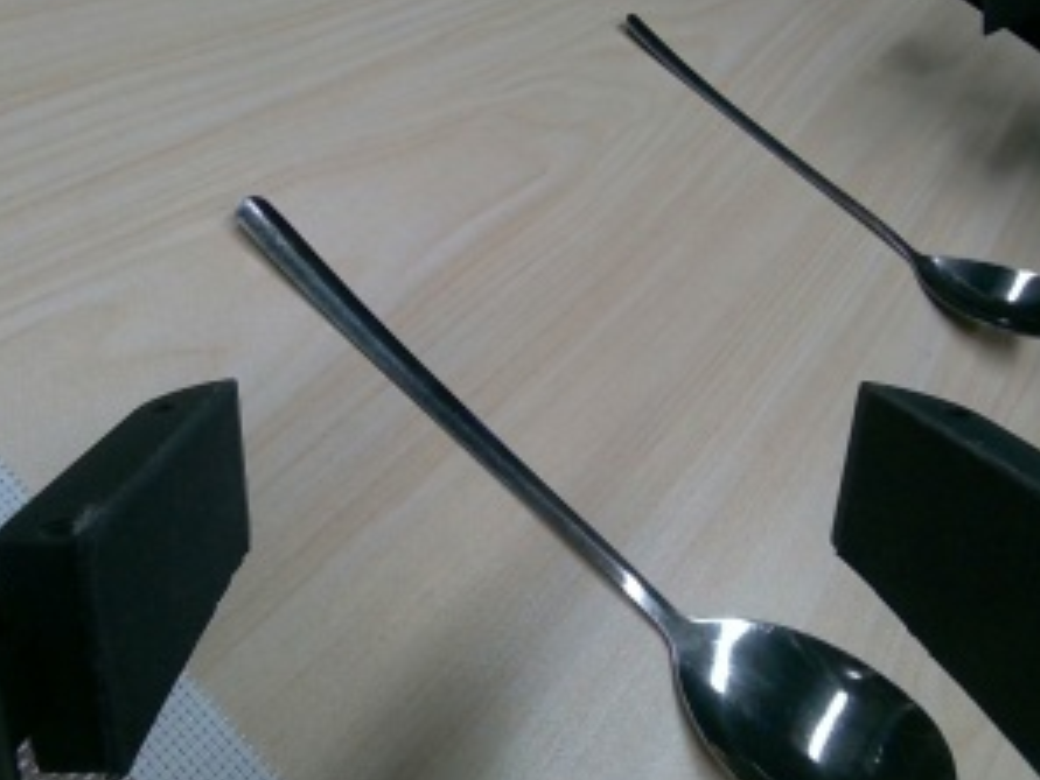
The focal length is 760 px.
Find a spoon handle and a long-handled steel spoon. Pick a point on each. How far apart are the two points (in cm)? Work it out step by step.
Spoon handle: pixel (309, 274), depth ≈ 17.4 cm
Long-handled steel spoon: pixel (807, 725), depth ≈ 14.2 cm
Gap across the image ≈ 13.4 cm
Depth gap = 17.4 - 14.2 = 3.2 cm
Distance = sqrt(gap across the image^2 + depth gap^2) = sqrt(13.4^2 + 3.2^2) = 13.8 cm
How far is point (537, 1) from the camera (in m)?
0.28
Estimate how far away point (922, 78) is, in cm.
34.0
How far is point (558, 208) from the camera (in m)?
0.22
